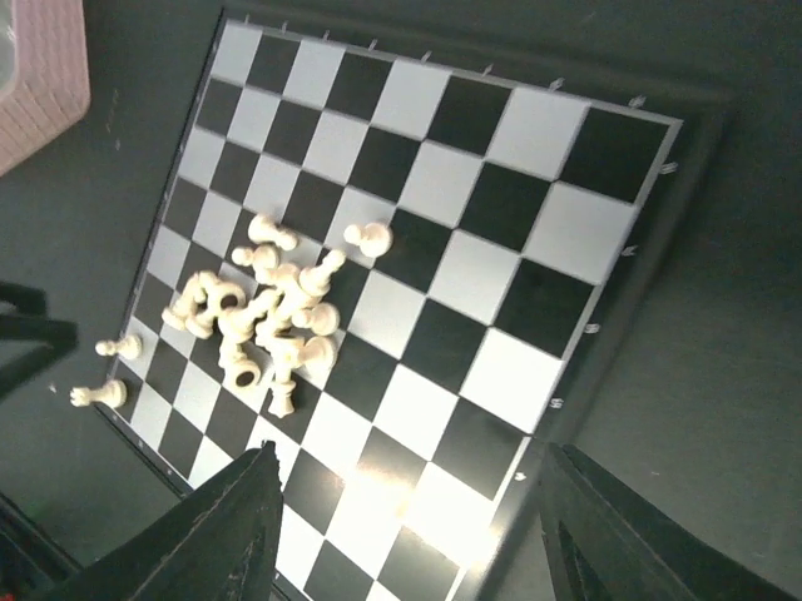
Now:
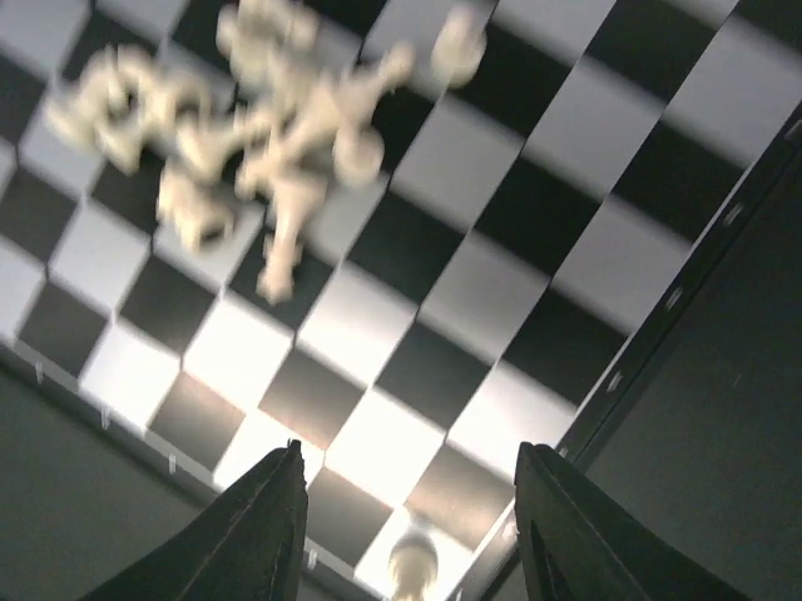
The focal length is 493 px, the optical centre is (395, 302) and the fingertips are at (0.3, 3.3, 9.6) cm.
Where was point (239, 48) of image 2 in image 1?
[248, 264]
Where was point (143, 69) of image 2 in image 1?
[210, 281]
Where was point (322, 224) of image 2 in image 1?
[312, 365]
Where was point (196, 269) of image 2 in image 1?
[244, 403]
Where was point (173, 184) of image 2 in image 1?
[225, 350]
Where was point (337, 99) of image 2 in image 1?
[302, 286]
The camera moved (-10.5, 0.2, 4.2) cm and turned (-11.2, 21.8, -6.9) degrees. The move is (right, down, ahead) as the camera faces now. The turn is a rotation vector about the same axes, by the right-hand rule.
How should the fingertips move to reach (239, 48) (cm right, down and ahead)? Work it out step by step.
Match in image 1: (248, 264)
Lens distortion: small
Without the rotation = (248, 264) rotated by (11.2, -21.8, 6.9) degrees = (5, 107)
Parallax in x = 5 - 239 = -234 px
Pixels from centre = 5 - 395 = -390 px
Depth = (focal length * move right - pixels from centre * move ahead) / parallax = (493 * (-10.5) - (-390) * 4.2) / (-234) = (-5176.5 - (-1638)) / (-234) = -3538.5 / (-234) = 15.1 cm
Right of the camera = (x - centre x) * depth / focal length = (239 - 395) * 15.1 / 493 = -4.8 cm
Down from the camera = (y - centre y) * depth / focal length = (48 - 302) * 15.1 / 493 = -7.8 cm
From the fingertips = (right, down, depth) - fingertips = (-4.8, -7.8, 15.1) - (0.3, 3.3, 9.6) = (-5.1, -11.1, 5.5) cm
If I closed now, would that point be between the fingertips? no
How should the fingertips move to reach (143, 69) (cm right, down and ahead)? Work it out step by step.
Match in image 1: (210, 281)
Lens distortion: small
Without the rotation = (210, 281) rotated by (11.2, -21.8, 6.9) degrees = (-56, 118)
Parallax in x = -56 - 143 = -199 px
Pixels from centre = -56 - 395 = -451 px
Depth = (focal length * move right - pixels from centre * move ahead) / parallax = (493 * (-10.5) - (-451) * 4.2) / (-199) = (-5176.5 - (-1894.2)) / (-199) = -3282.3 / (-199) = 16.5 cm
Right of the camera ~ -8.6 cm
Down from the camera ~ -7.9 cm
From the fingertips = (right, down, depth) - fingertips = (-8.6, -7.9, 16.5) - (0.3, 3.3, 9.6) = (-8.9, -11.2, 6.9) cm
If I closed now, would that point be between the fingertips? no
